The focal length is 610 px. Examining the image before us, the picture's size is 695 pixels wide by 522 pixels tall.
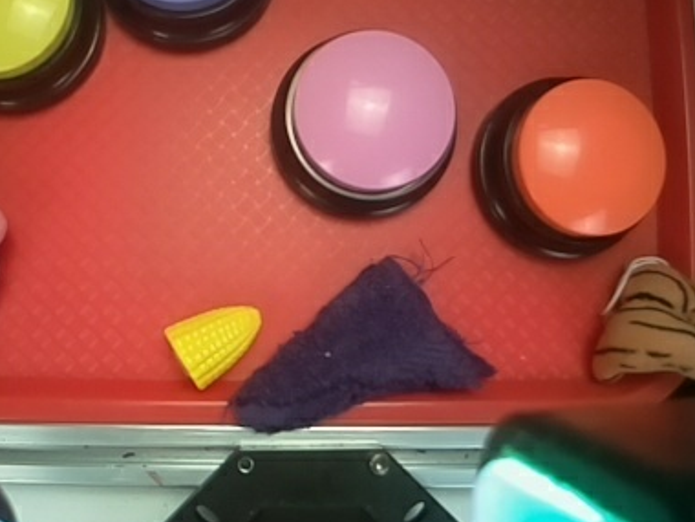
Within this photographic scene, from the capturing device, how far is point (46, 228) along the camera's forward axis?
267 millimetres

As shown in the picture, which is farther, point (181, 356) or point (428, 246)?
point (428, 246)

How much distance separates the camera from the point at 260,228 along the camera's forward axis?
283mm

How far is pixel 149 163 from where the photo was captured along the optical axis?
27.7 centimetres

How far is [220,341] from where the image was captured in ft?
0.859

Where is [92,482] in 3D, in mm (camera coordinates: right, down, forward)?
(-117, 103, 261)

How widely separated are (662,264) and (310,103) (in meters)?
0.185

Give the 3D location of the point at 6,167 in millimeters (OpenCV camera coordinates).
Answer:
(-160, -45, 266)

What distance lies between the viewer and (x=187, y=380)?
27.3 centimetres

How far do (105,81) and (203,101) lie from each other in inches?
1.90

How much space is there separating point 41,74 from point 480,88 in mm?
206

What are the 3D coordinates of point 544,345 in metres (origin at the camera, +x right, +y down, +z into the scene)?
(0.095, 0.040, 0.302)

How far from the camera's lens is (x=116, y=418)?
257 mm

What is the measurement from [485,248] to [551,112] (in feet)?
0.220

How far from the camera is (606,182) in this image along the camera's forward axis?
27.7cm

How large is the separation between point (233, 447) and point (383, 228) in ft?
0.408

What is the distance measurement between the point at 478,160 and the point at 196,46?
0.471ft

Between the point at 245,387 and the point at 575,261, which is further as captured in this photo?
the point at 575,261

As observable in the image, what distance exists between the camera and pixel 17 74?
9.79 inches

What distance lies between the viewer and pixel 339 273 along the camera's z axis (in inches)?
11.32
